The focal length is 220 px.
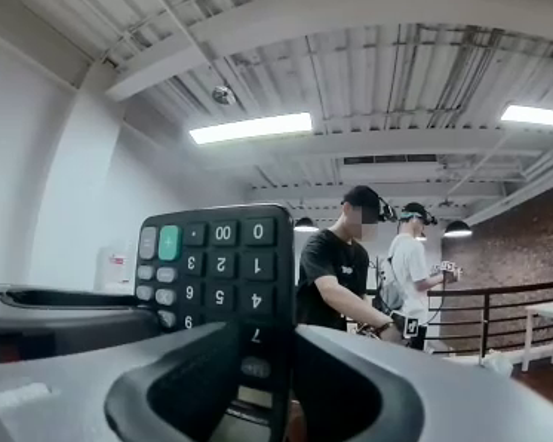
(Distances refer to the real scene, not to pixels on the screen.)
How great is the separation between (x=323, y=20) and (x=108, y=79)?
2.052 metres

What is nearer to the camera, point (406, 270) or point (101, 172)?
point (406, 270)

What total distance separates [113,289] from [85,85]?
198.6 cm

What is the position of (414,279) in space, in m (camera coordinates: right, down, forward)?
(0.967, 0.409, 1.411)

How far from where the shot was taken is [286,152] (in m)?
3.081

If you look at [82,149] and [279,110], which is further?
[279,110]

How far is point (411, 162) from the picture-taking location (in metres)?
2.894

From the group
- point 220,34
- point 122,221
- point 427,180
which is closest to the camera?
point 220,34

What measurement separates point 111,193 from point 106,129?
713mm

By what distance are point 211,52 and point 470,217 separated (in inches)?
234.70

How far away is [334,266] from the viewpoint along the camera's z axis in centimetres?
103.9

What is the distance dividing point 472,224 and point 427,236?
1.200m

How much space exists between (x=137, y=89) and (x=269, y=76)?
4.150ft

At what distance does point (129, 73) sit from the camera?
1544 mm

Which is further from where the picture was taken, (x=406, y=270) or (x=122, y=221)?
(x=122, y=221)

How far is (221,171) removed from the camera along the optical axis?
4.118 metres

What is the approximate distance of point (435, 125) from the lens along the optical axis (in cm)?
242.4

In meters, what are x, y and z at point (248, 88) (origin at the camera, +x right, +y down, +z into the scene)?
(-0.291, -1.411, 2.160)

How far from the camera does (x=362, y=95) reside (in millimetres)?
2143

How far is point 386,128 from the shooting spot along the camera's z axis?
2.654 m

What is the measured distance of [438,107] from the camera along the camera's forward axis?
2.103m

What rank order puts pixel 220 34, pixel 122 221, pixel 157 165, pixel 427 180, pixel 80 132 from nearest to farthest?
pixel 220 34 → pixel 80 132 → pixel 122 221 → pixel 157 165 → pixel 427 180

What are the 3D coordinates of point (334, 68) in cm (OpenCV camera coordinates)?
(55.3, -143.3, 184.9)
